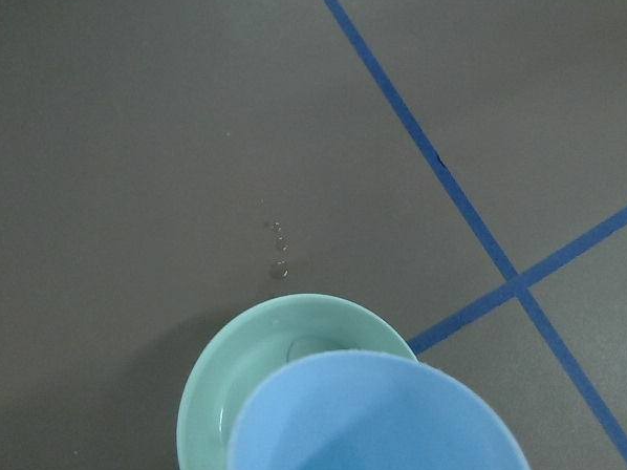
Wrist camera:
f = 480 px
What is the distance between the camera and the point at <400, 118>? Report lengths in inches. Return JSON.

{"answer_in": 13.3}

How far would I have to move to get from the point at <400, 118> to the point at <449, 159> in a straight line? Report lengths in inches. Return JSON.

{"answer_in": 1.8}

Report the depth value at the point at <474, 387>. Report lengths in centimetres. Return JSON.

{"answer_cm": 28.2}

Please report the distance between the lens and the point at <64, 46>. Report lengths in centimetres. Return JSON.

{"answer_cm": 32.4}

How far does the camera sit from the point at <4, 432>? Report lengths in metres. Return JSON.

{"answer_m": 0.245}

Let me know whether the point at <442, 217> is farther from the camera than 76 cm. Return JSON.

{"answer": false}

